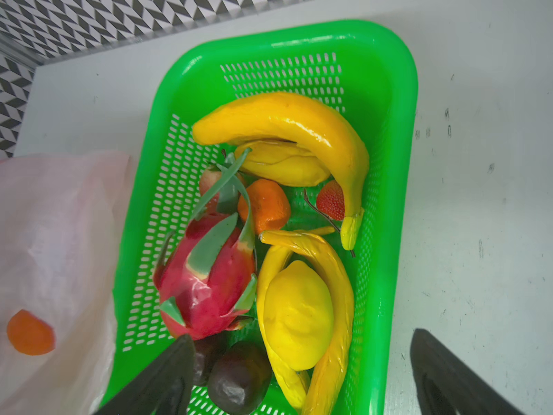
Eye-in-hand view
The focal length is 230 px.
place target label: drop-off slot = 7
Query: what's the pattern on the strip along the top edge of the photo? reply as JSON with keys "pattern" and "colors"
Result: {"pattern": "geometric", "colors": ["black", "white", "grey"]}
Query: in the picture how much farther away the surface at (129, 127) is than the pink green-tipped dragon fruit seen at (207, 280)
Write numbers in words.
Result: two hundred forty-two millimetres
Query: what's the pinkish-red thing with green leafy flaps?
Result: a dragon fruit
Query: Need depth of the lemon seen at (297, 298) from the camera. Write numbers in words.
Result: one hundred ninety-eight millimetres
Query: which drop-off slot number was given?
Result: slot 7
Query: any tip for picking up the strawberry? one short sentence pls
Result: Come in from above and grip it lightly, keeping clear of the banana beside it.
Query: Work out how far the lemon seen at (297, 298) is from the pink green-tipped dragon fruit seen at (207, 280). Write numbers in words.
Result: eighty-one millimetres
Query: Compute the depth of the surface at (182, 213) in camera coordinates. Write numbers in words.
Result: two hundred eighty-seven millimetres
